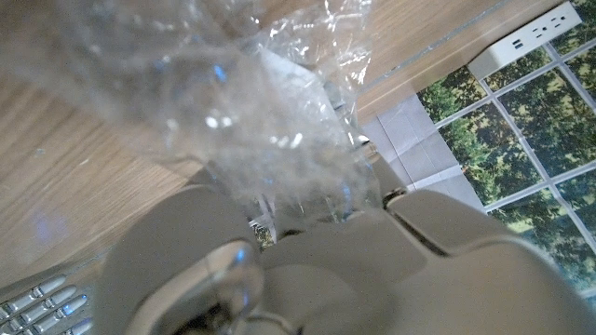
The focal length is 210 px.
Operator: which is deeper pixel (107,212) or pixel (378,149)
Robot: pixel (378,149)
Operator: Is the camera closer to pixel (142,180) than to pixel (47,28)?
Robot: nope
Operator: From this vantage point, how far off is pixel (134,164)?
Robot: 6.5 in
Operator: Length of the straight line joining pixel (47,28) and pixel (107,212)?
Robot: 8.8 in
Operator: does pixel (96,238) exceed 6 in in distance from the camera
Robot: yep
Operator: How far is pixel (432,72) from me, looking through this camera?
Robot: 14.8 in
